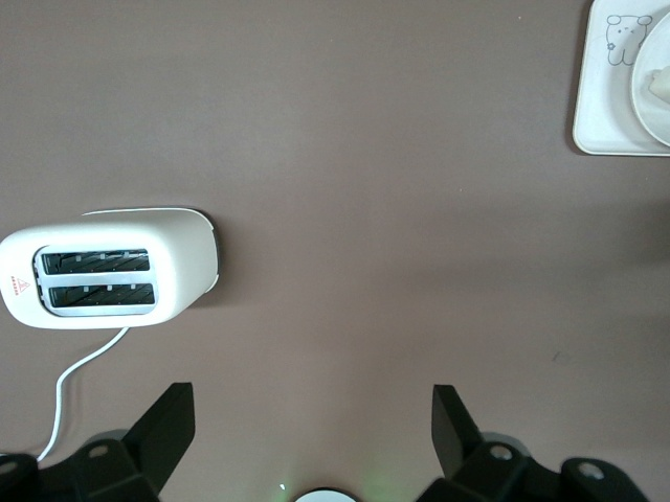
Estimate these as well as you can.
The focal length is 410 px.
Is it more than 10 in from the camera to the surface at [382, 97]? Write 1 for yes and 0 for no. 1
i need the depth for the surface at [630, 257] Close to 0.619 m.
